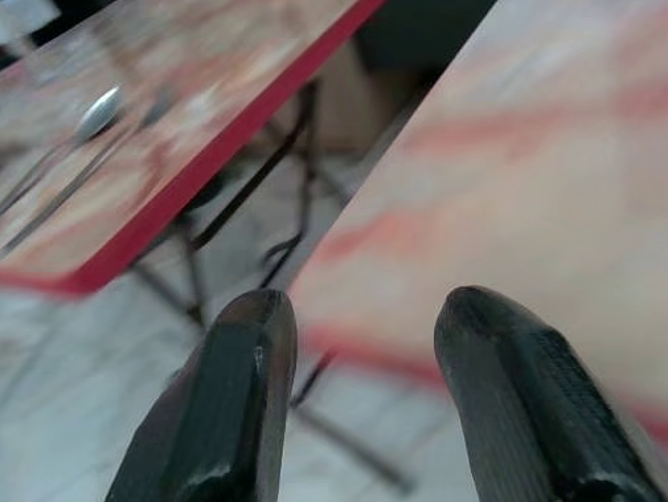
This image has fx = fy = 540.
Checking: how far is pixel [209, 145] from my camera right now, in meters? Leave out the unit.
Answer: 0.342
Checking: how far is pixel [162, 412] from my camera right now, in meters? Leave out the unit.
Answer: 0.067
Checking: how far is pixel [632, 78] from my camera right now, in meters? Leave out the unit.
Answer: 0.217
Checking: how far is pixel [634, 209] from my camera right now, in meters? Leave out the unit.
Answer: 0.163
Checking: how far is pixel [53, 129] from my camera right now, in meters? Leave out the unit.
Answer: 0.491
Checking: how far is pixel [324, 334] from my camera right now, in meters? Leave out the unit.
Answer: 0.171
